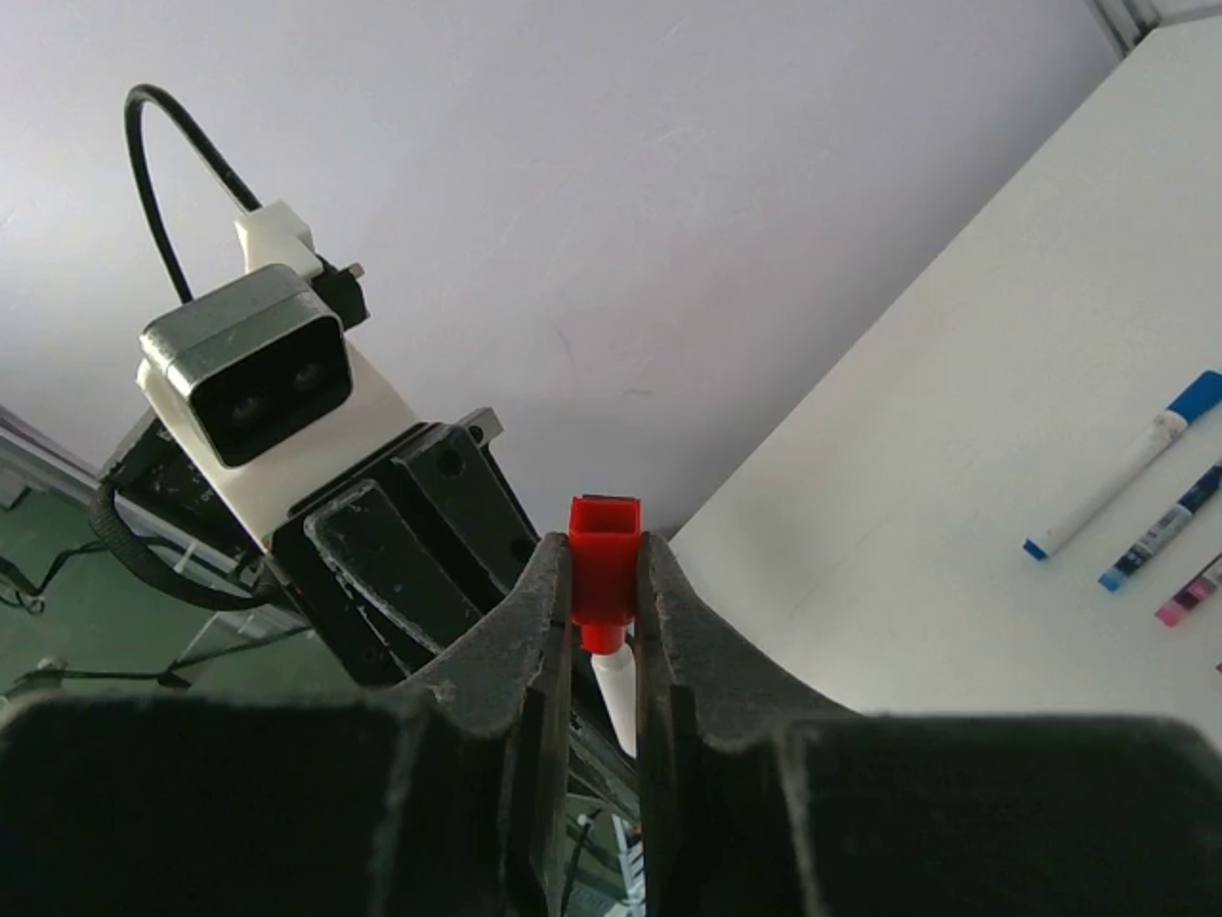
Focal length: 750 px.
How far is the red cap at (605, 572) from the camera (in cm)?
14.8
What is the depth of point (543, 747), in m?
0.069
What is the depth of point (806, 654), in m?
0.548
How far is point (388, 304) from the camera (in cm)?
73.4
